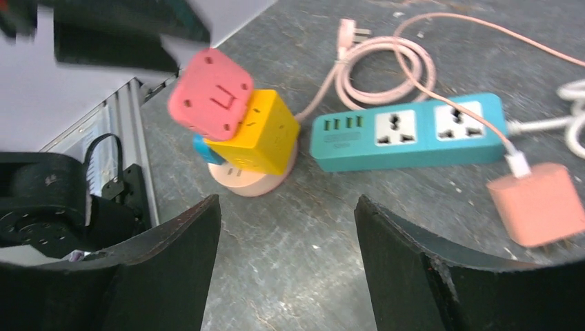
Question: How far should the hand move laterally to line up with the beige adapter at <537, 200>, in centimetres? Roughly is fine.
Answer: Right by 16 cm.

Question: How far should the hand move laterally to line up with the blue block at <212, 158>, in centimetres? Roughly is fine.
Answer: Left by 8 cm.

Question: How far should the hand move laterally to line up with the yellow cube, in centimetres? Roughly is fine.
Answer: Left by 3 cm.

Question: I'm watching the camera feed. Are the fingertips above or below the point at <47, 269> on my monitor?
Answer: Above.

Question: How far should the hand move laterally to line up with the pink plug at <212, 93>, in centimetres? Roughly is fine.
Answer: Left by 6 cm.

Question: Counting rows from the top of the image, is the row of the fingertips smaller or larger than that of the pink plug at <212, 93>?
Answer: Larger.

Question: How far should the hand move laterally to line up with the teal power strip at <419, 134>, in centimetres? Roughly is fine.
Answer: Right by 11 cm.

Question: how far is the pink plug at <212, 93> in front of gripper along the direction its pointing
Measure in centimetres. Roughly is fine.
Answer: 11 cm.

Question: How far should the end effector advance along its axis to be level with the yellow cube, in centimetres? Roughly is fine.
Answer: 8 cm.

